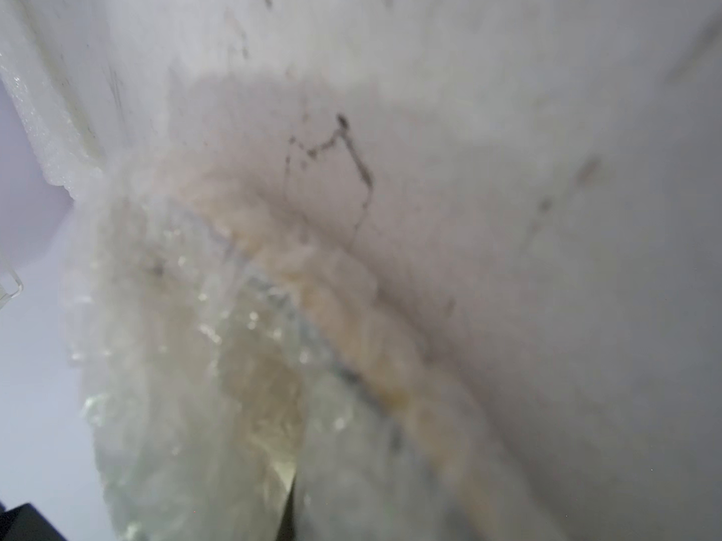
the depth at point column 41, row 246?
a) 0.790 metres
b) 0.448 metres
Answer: b) 0.448 metres
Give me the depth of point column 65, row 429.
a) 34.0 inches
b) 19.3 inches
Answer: b) 19.3 inches
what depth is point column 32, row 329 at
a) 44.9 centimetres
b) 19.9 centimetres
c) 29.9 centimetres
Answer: a) 44.9 centimetres
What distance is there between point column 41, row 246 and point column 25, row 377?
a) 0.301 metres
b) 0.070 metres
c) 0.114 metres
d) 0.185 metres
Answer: d) 0.185 metres
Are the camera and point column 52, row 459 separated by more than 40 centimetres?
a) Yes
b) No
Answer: a) Yes
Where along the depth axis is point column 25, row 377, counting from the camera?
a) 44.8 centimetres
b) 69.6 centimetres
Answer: a) 44.8 centimetres
